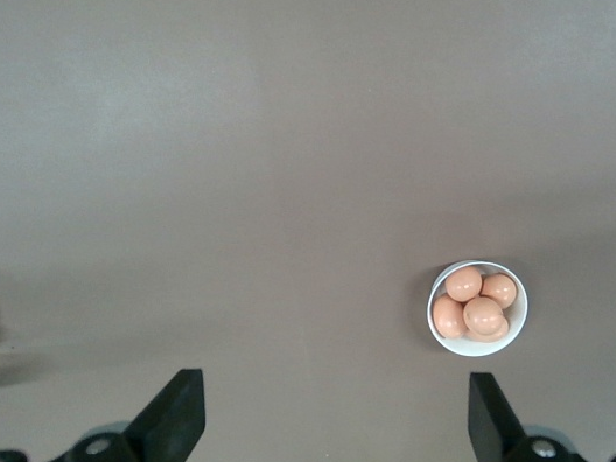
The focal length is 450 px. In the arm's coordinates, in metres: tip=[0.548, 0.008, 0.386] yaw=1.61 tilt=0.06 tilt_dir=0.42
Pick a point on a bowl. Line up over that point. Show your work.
Bowl: at (464, 347)
Spot straight below the gripper: (350, 211)
Error right in the picture ≈ 0.133 m
Error up in the picture ≈ -0.158 m
Picture right, in the arm's axes = (cos(yaw), sin(yaw)) = (cos(1.61), sin(1.61)) = (-0.039, 0.999)
Picture up, in the arm's axes = (-sin(yaw), cos(yaw)) = (-0.999, -0.039)
Move = error right × picture right + error up × picture up = 0.133 × (-0.039, 0.999) + (-0.158) × (-0.999, -0.039) = (0.153, 0.139) m
New position = tip + move = (0.548, 0.008) + (0.153, 0.139) = (0.701, 0.147) m
Distance to move = √(0.153² + 0.139²) = 0.207 m
Lined up before moving (within 0.02 m)? 0.207 ≥ 0.02, so no
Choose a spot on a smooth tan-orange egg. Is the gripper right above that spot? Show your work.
Smooth tan-orange egg: at (498, 286)
Spot straight below the gripper: (350, 211)
Error right in the picture ≈ 0.170 m
Error up in the picture ≈ -0.084 m
Picture right, in the arm's axes = (cos(yaw), sin(yaw)) = (cos(1.61), sin(1.61)) = (-0.039, 0.999)
Picture up, in the arm's axes = (-sin(yaw), cos(yaw)) = (-0.999, -0.039)
Move = error right × picture right + error up × picture up = 0.170 × (-0.039, 0.999) + (-0.084) × (-0.999, -0.039) = (0.077, 0.173) m
New position = tip + move = (0.548, 0.008) + (0.077, 0.173) = (0.625, 0.181) m
Distance to move = √(0.077² + 0.173²) = 0.189 m
Lined up (within 0.02 m)? 0.189 ≥ 0.02, so no
